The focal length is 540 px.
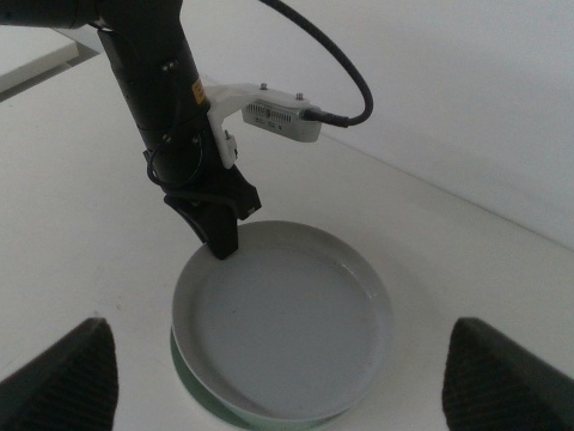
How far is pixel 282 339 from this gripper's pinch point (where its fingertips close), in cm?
38.7

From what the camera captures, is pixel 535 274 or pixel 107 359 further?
pixel 535 274

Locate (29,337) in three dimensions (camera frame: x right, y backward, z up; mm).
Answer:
(-236, -486, -111)

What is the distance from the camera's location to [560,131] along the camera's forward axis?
553mm

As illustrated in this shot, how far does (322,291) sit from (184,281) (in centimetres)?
13.6

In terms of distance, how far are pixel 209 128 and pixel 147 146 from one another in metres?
0.05

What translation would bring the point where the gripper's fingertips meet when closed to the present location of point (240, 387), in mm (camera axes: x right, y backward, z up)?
(-39, -344, -116)

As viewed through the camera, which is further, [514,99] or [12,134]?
[12,134]

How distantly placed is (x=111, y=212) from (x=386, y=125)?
1.133ft

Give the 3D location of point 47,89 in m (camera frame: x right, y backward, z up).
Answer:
(-0.339, -0.749, 0.178)

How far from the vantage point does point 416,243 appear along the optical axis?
1.973 feet

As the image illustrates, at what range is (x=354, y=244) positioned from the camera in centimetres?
59.1

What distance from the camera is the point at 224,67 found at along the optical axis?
0.79m

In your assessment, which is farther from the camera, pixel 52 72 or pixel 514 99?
pixel 52 72

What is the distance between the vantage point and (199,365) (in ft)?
1.51

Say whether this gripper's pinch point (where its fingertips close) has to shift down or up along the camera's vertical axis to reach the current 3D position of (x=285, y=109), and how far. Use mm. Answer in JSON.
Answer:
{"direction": "up", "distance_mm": 112}

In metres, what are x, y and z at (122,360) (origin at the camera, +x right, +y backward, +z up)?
(-0.146, -0.475, -0.129)

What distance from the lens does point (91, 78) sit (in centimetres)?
77.3

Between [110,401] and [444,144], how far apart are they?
1.917 ft

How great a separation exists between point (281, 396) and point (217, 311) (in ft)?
0.33

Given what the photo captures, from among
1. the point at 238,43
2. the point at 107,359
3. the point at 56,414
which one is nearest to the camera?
the point at 56,414

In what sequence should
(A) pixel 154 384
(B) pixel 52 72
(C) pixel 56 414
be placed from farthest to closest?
(B) pixel 52 72, (A) pixel 154 384, (C) pixel 56 414

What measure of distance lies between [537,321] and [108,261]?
0.43 metres

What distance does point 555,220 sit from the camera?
0.62 meters

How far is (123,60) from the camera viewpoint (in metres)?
0.35

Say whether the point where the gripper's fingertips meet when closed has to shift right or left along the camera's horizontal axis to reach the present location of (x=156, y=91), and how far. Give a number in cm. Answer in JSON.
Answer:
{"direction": "left", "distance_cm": 8.8}

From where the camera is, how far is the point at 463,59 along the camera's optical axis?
0.57 m
